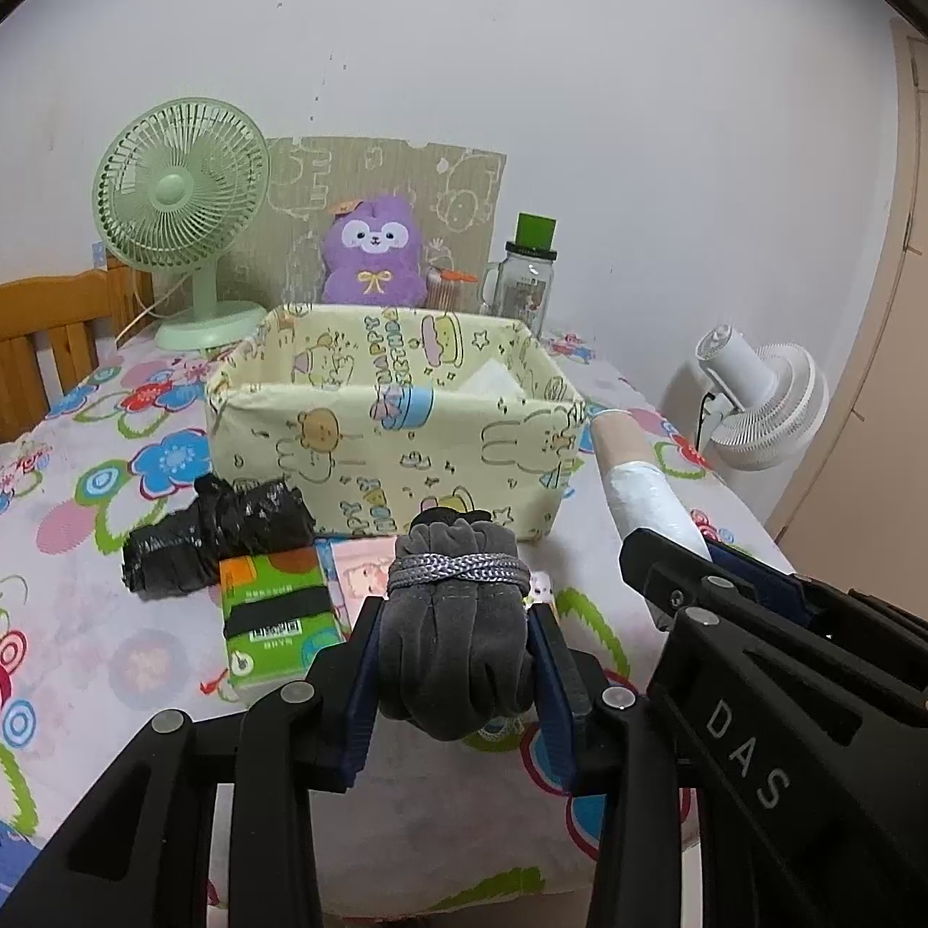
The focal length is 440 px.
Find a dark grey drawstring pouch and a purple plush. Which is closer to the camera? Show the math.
Dark grey drawstring pouch: at (455, 667), depth: about 9.5 cm
Purple plush: at (371, 246), depth: about 51.6 cm
Comparison: 9.5 < 51.6
Closer: dark grey drawstring pouch
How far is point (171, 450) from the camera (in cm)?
30.4
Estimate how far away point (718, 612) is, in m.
0.078
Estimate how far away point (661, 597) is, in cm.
11.4
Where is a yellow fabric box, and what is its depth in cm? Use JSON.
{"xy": [340, 401], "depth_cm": 19.6}
